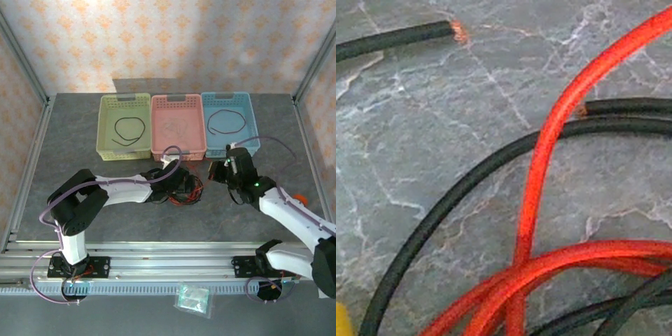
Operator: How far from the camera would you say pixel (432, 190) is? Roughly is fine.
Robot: 12 cm.
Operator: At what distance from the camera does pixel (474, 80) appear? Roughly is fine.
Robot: 12 cm.
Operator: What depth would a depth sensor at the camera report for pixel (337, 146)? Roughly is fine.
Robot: 12 cm.
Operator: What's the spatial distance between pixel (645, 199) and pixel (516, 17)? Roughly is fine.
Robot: 5 cm.
